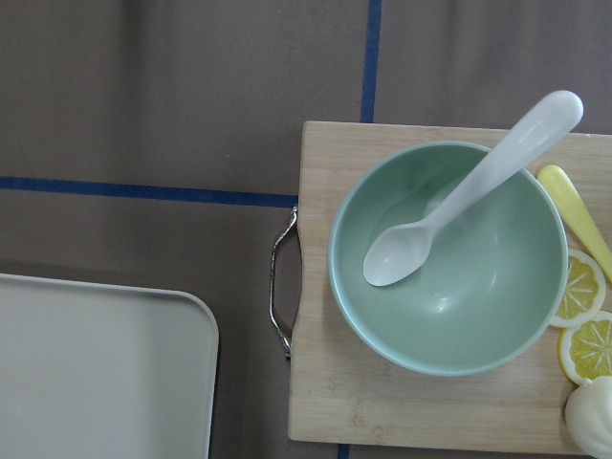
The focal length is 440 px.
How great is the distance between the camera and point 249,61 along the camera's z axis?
34.0 centimetres

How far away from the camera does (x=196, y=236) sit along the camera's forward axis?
0.344 m

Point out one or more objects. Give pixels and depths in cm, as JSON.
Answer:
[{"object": "wooden board", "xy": [382, 403], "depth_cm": 33.1}, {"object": "green bowl", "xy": [479, 316], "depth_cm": 28.6}]

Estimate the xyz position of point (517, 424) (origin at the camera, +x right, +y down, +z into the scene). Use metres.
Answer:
(0.159, 0.148, 0.332)

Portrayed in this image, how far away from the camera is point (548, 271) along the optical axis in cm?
26.1

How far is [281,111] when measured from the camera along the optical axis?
34.0 cm

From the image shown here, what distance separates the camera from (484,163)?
9.83 inches

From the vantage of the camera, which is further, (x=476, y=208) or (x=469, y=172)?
(x=476, y=208)

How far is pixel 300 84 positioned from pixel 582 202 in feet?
0.750

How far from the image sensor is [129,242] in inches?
13.59

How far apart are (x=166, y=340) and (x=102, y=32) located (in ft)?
0.802

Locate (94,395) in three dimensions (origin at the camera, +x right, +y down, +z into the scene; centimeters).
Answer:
(-16.7, 13.1, 34.6)

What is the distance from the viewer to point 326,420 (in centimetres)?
33.1

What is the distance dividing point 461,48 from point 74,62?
11.76 inches

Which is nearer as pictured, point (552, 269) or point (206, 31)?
point (552, 269)

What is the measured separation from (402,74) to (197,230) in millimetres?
199

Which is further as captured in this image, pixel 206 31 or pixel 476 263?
pixel 206 31

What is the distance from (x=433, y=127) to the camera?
0.327 meters
